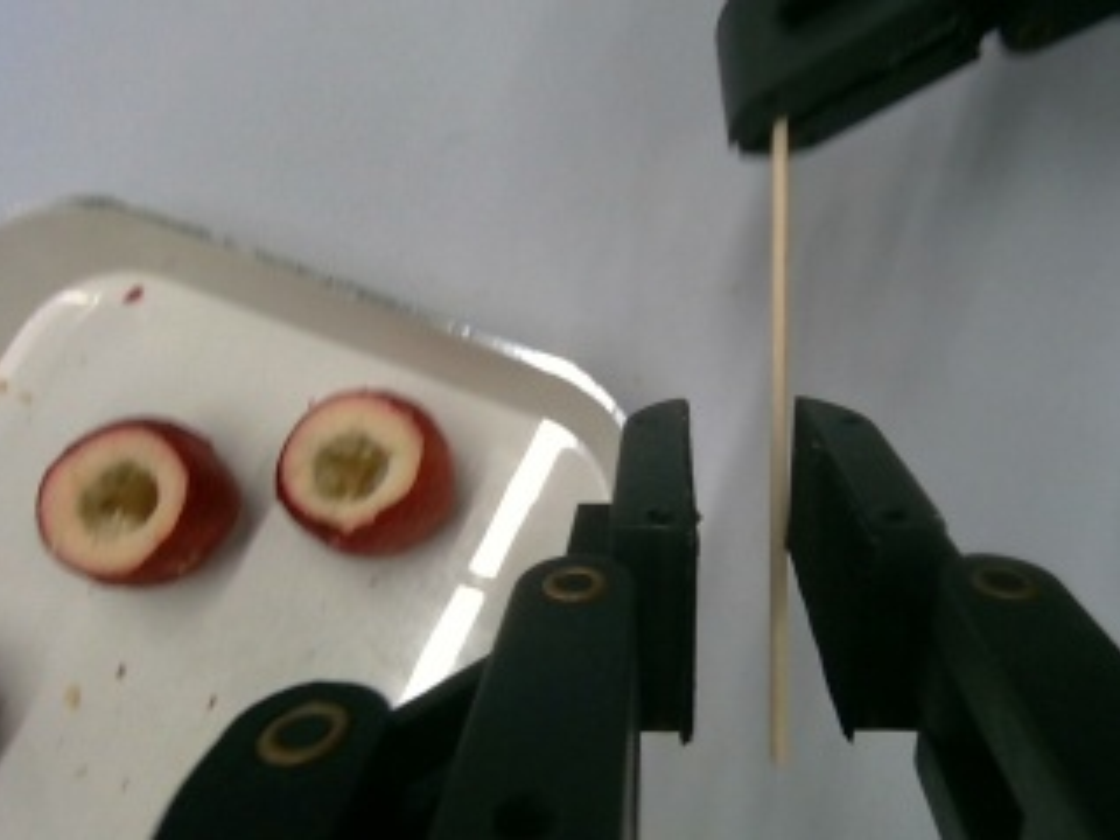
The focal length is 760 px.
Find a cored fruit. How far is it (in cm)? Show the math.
Pixel: (365, 474)
Endpoints: (307, 413), (428, 535)
Span in pixels = sqrt((428 - 307)**2 + (535 - 413)**2) = 172 px
Physical span ~ 3.1 cm
Depth = focal length * physical span / span in pixels = 760 * 3.1 / 172 = 13.7 cm
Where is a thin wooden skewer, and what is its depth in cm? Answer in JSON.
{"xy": [782, 131], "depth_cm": 12.5}
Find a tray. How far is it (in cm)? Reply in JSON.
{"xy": [103, 316], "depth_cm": 16.2}
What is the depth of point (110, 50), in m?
0.18
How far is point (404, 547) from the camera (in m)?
0.14
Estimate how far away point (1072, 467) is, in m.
0.16
